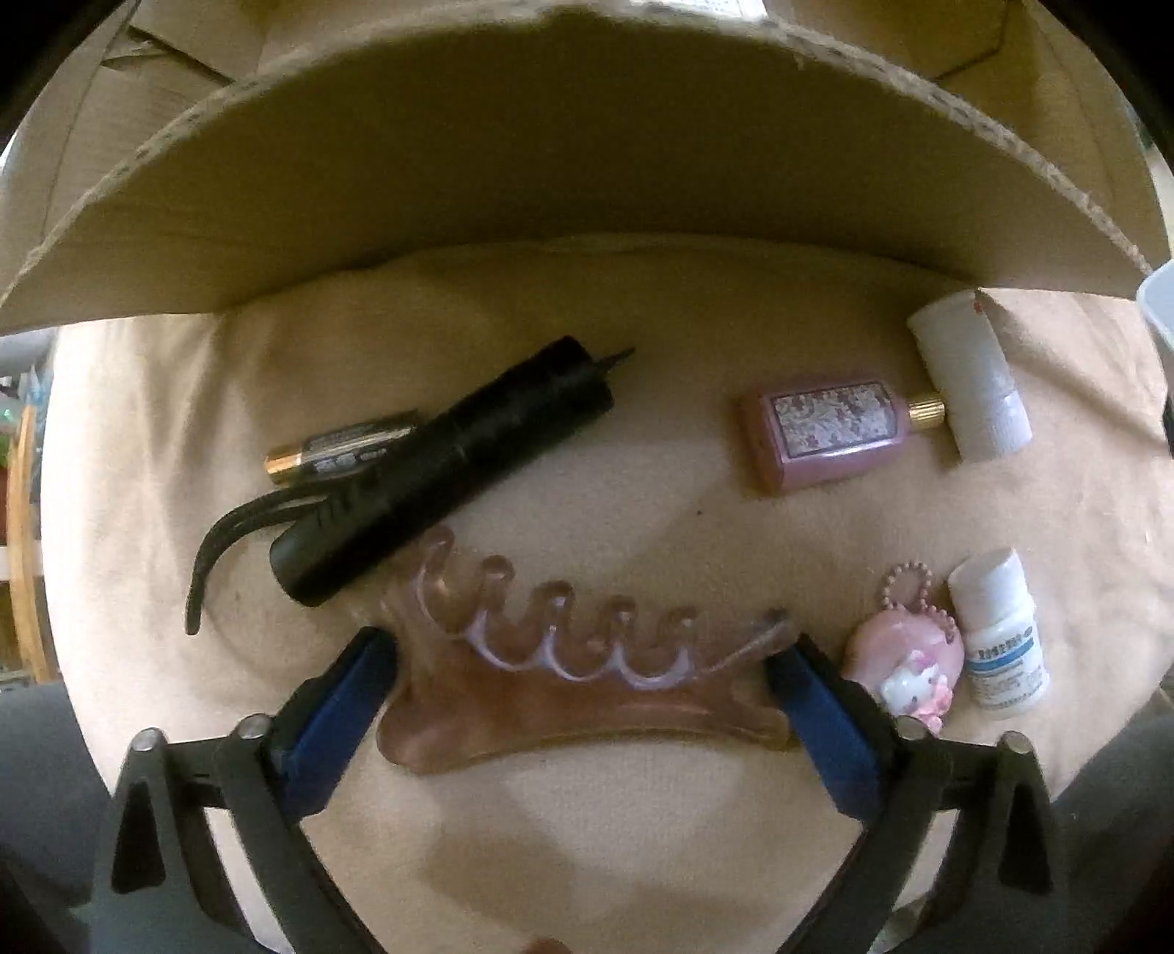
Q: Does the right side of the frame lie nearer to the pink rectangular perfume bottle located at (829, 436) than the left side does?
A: yes
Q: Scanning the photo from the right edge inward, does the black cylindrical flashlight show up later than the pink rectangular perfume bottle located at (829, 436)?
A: yes
